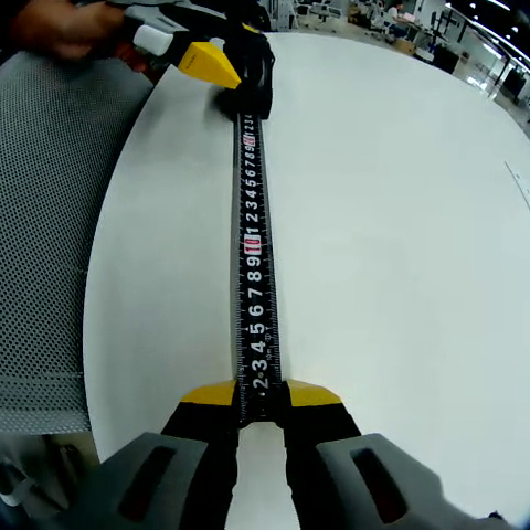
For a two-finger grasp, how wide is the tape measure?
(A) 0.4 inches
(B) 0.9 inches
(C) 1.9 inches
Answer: (B) 0.9 inches
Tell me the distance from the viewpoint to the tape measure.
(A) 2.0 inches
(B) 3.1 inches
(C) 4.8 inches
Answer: (C) 4.8 inches
